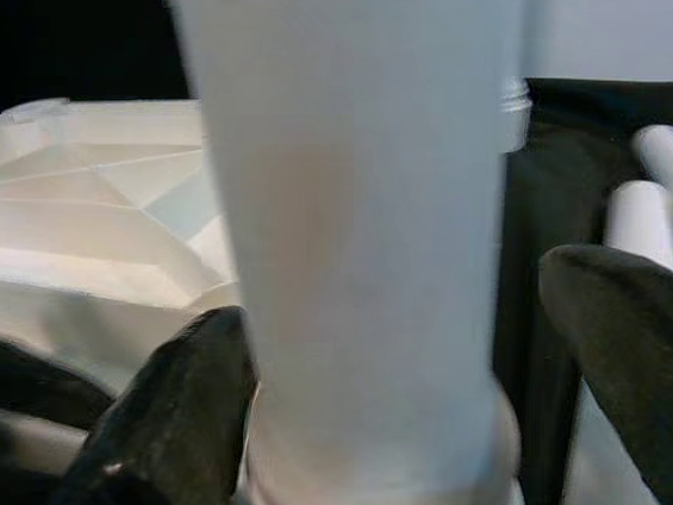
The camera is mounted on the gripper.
<question>Figure out whether the leg at pixel 354,200 or the spot at pixel 245,449 is nearer the camera. Answer in a sentence.</question>
<answer>The leg at pixel 354,200 is the nearer one.</answer>
<question>How far does the camera sit from the spot at pixel 261,291, in metres? Answer in a sentence.</question>
<answer>It's 0.068 metres away.</answer>
<question>For this image, determine the depth of the spot at pixel 648,324. Report lengths in metres. Answer in a sentence.</question>
<answer>It's 0.068 metres away.</answer>
